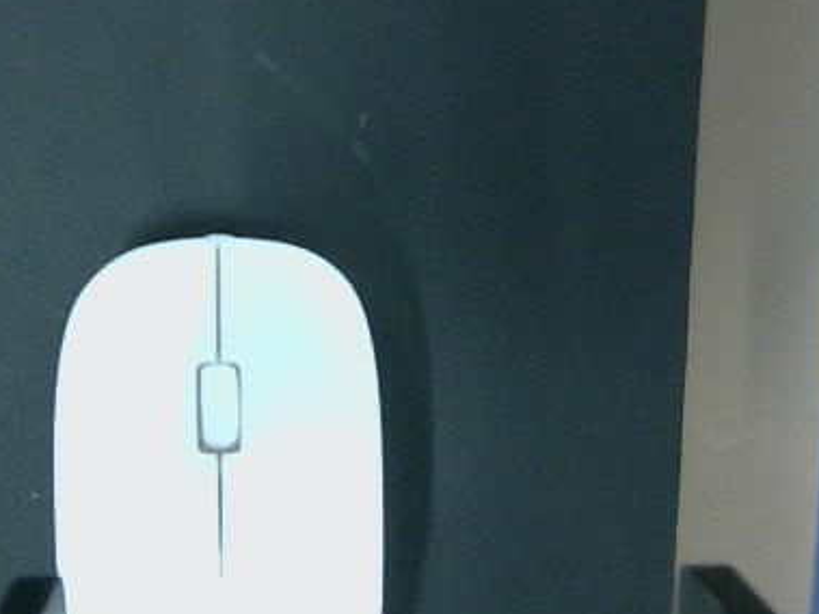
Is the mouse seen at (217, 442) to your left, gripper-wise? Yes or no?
Yes.
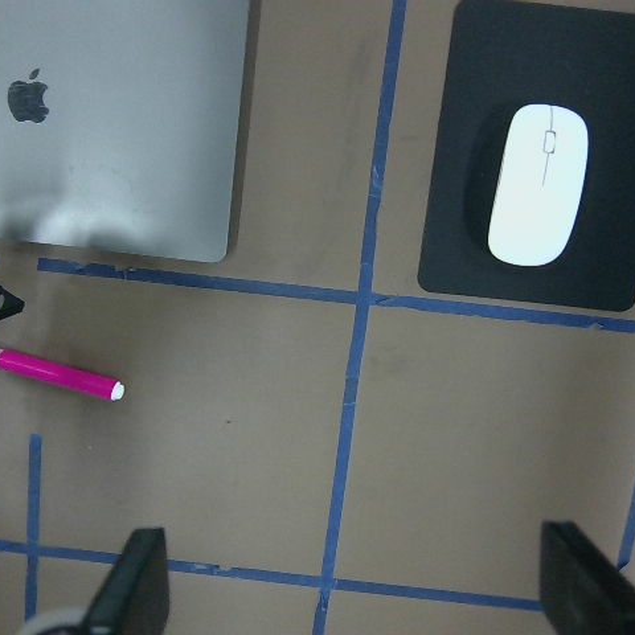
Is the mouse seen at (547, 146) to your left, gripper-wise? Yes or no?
No.
